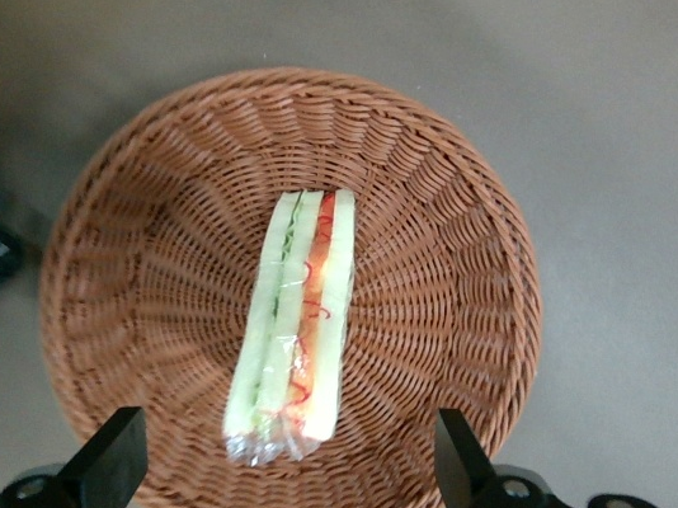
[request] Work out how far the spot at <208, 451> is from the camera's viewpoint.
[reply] approx. 0.33 m
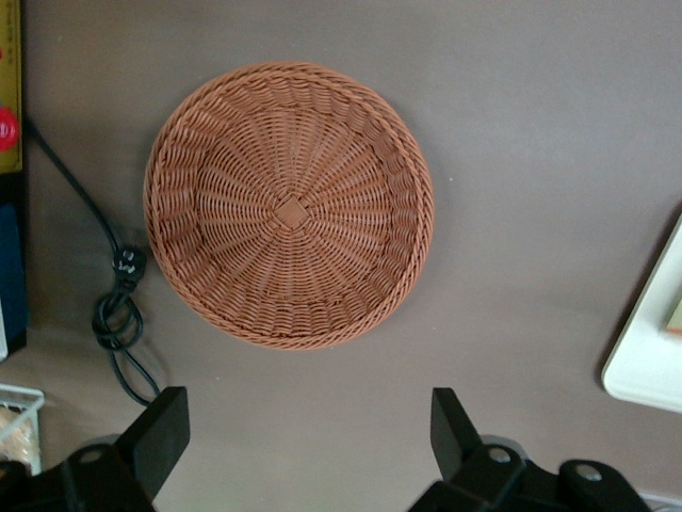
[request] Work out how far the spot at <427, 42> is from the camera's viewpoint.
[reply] approx. 0.41 m
